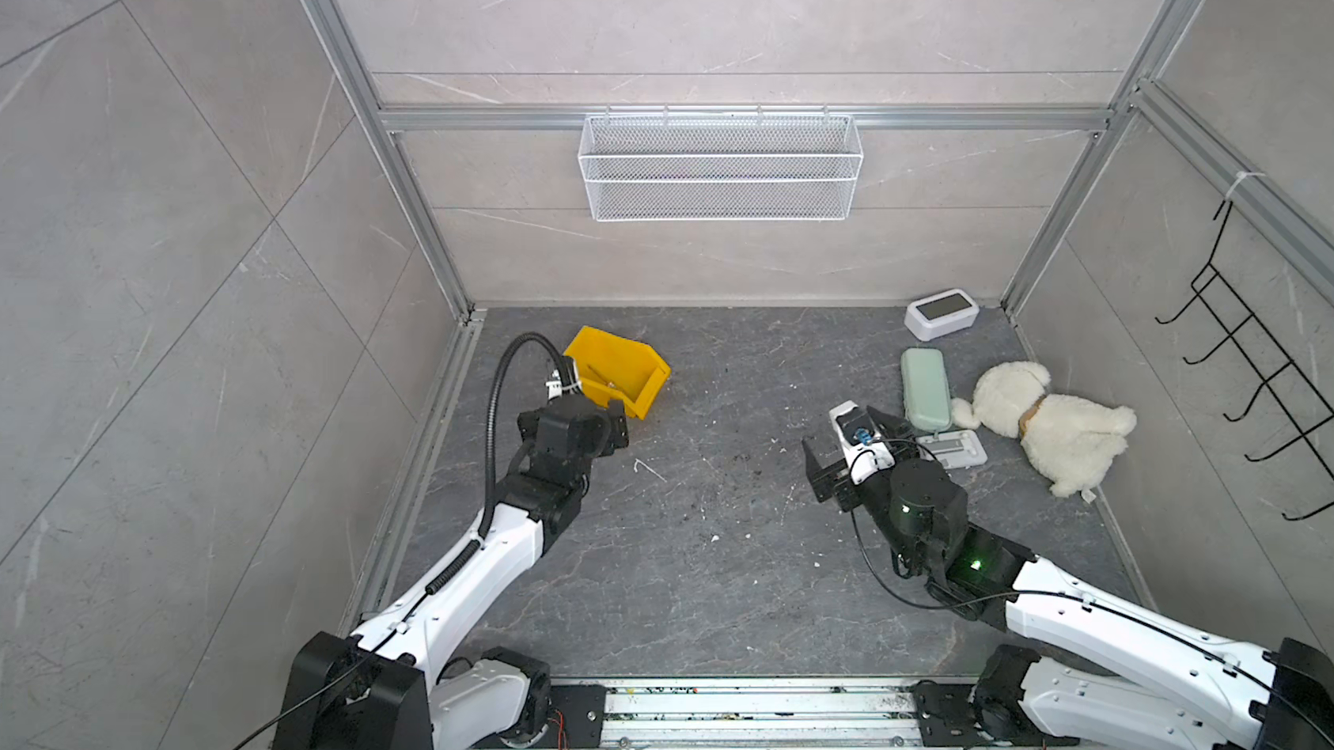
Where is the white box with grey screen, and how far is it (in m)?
(937, 314), 1.145 m
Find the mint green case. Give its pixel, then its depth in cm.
(926, 385), 106.2 cm
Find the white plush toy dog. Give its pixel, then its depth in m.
(1072, 441), 0.919 m
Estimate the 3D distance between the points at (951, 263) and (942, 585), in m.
0.811
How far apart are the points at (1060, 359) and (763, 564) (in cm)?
70.5
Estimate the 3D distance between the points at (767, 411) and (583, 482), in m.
0.468
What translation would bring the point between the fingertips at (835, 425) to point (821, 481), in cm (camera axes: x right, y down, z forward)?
-3.3, 5.9, -7.3
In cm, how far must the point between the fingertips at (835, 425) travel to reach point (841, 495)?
11.0
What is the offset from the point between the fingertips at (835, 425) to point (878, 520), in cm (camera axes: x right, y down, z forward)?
2.4, 9.4, -11.4
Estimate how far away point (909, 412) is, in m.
1.025
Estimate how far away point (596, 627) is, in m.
0.827
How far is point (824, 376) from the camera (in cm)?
112.0
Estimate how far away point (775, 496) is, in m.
0.959
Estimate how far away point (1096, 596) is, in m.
0.513
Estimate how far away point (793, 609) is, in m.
0.841
